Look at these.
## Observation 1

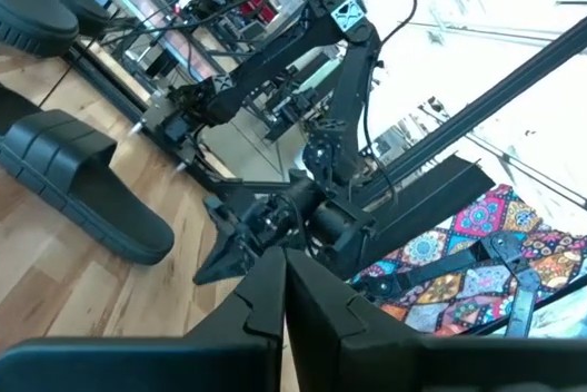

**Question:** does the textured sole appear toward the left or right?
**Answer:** Left

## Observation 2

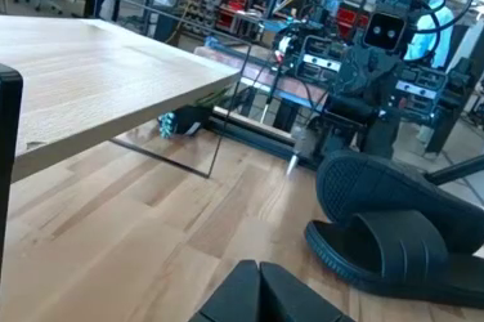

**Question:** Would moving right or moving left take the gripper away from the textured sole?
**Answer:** Left

